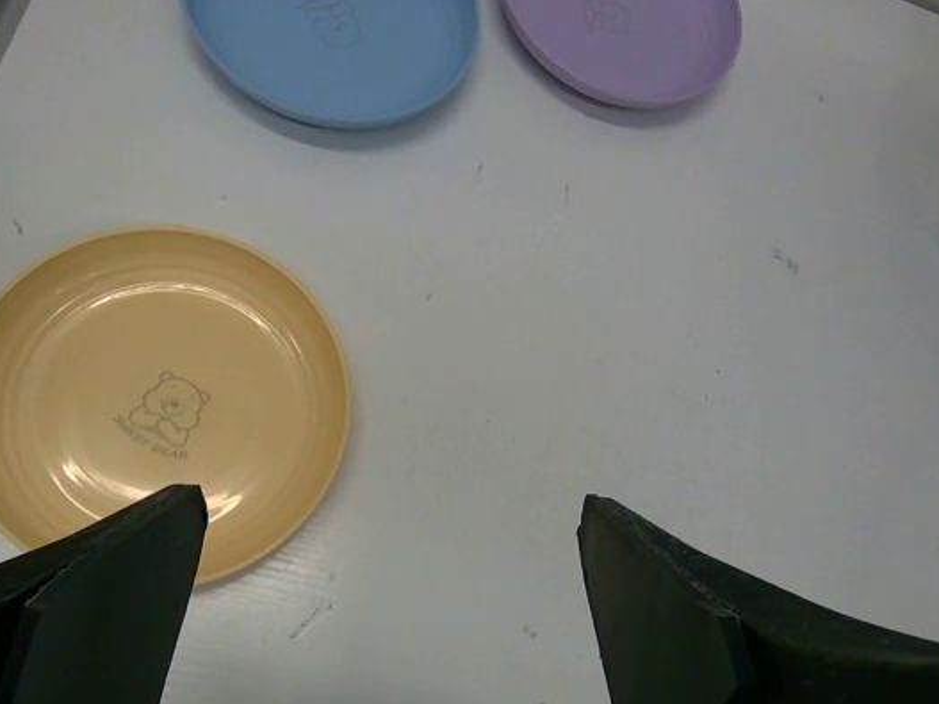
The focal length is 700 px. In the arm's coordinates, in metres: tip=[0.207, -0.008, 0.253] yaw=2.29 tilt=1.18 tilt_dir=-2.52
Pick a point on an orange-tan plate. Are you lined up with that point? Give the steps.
Orange-tan plate: at (152, 359)
Spot straight below the gripper: (301, 586)
Offset right in the image ≈ -0.090 m
Offset up in the image ≈ 0.121 m
Image right, in the arm's axes = (cos(yaw), sin(yaw)) = (cos(2.29), sin(2.29)) = (-0.659, 0.752)
Image up, in the arm's axes = (-sin(yaw), cos(yaw)) = (-0.752, -0.659)
Move = offset right × image right + offset up × image up = -0.090 × (-0.659, 0.752) + 0.121 × (-0.752, -0.659) = (-0.032, -0.147) m
Target = tip + move = (0.207, -0.008) + (-0.032, -0.147) = (0.175, -0.155) m
Length of the move = √((-0.032)² + (-0.147)²) = 0.150 m
Lined up (within 0.02 m)? 0.150 ≥ 0.02, so no
